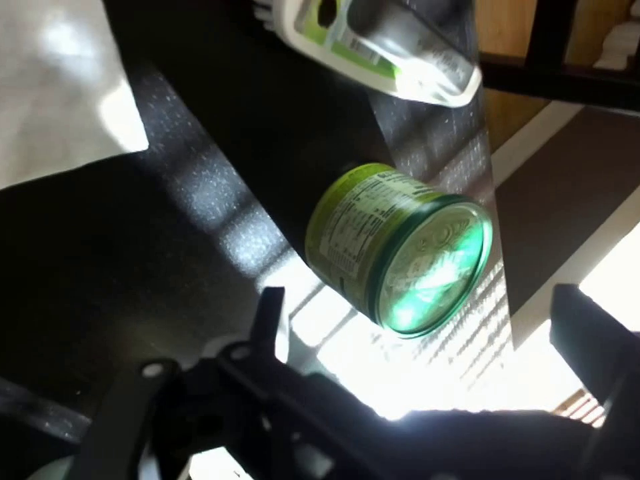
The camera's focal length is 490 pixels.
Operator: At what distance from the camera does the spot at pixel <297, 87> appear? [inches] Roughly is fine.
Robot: 10 inches.
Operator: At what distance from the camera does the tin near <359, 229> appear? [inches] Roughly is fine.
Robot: 10 inches.
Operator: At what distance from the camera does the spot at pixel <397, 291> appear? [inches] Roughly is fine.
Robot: 10 inches.
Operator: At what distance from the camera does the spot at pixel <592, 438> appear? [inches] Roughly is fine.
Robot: 3 inches.
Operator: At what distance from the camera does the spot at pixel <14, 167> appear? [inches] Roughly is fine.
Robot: 7 inches.
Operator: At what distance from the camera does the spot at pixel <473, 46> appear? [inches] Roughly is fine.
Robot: 12 inches.
